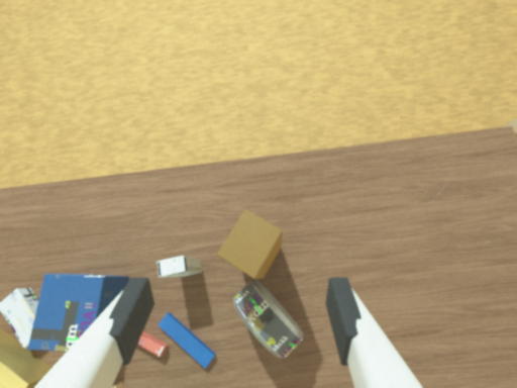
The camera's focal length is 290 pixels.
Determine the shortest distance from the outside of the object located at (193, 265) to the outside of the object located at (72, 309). about 7.0 cm
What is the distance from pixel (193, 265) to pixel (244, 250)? about 13.5 cm
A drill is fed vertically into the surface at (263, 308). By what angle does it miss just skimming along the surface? about 74°
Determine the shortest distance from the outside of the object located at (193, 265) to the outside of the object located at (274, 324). about 5.8 cm
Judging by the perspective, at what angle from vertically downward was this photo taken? about 17°
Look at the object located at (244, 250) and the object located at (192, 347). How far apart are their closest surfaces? about 10.5 cm
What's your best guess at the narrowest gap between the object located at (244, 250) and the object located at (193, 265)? about 5.2 cm
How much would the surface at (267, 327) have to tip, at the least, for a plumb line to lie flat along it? about 84°
